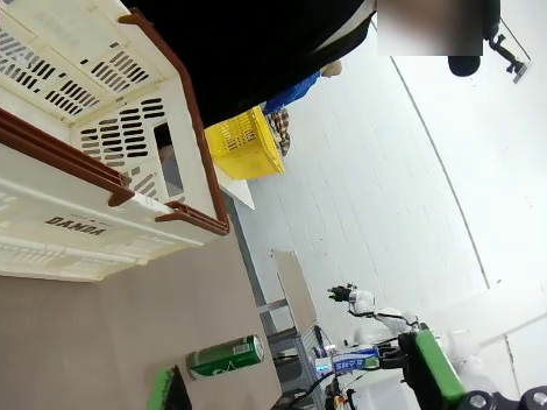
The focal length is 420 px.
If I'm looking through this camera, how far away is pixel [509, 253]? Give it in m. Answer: The estimated depth of pixel [509, 253] from the camera is 4.18 metres.
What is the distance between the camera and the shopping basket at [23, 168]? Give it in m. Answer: The camera is separated from the shopping basket at [23, 168] by 0.20 metres.
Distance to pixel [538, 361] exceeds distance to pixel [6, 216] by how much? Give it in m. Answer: Pixel [538, 361] sits deeper in the scene than pixel [6, 216], by 3.54 metres.
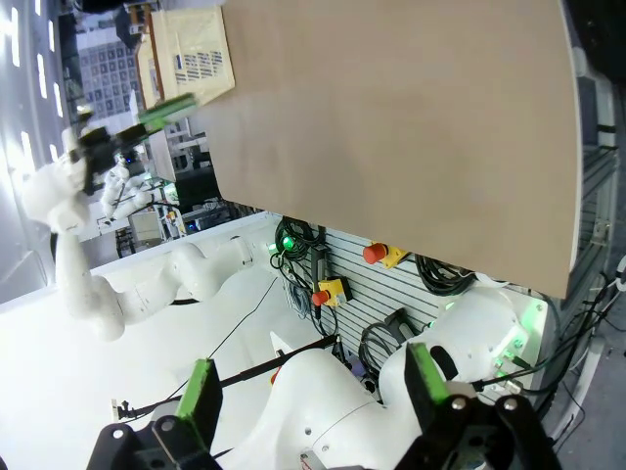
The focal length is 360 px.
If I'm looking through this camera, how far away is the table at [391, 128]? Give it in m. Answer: The estimated depth of the table at [391, 128] from the camera is 0.51 metres.
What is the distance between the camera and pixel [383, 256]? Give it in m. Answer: The camera is separated from pixel [383, 256] by 0.70 metres.
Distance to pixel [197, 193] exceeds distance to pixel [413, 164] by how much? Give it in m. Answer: Pixel [197, 193] sits deeper in the scene than pixel [413, 164], by 2.23 metres.
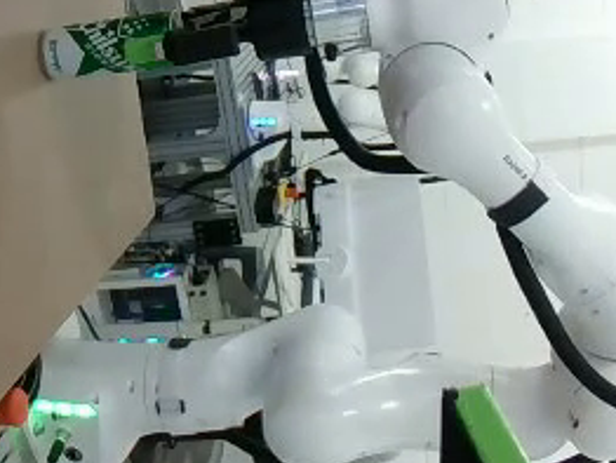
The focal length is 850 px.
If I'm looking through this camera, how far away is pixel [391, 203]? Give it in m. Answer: The estimated depth of pixel [391, 203] from the camera is 2.78 metres.
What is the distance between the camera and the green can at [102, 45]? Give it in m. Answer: The camera is separated from the green can at [102, 45] by 0.76 metres.
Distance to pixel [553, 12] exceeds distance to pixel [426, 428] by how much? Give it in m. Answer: Pixel [553, 12] sits deeper in the scene than pixel [426, 428], by 3.40 metres.
